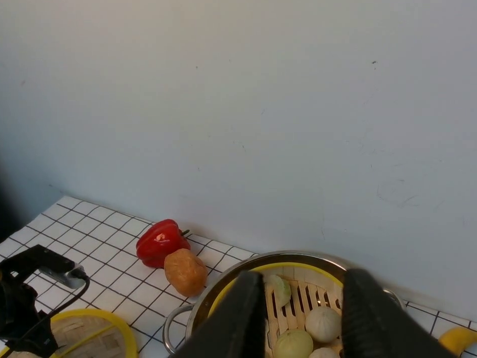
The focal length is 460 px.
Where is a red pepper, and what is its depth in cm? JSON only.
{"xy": [163, 240], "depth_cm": 81.5}
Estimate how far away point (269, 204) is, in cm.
76.8
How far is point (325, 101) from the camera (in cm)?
60.1
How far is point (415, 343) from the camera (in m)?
0.081
